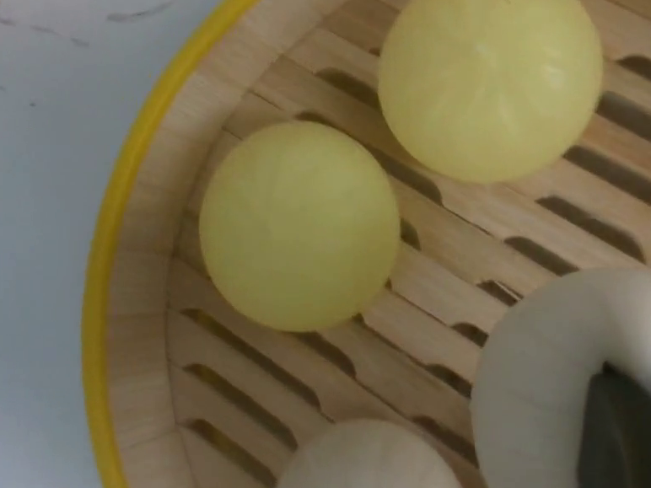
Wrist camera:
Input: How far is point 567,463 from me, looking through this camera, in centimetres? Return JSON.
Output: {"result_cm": 12.4}
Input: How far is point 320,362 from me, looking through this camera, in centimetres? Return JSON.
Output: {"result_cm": 22.5}
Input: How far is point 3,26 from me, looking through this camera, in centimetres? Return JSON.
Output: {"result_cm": 31.1}
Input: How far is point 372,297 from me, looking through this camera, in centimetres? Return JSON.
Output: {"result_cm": 20.7}
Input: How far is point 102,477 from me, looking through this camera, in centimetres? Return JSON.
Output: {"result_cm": 20.2}
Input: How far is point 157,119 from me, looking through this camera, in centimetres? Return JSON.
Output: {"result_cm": 20.7}
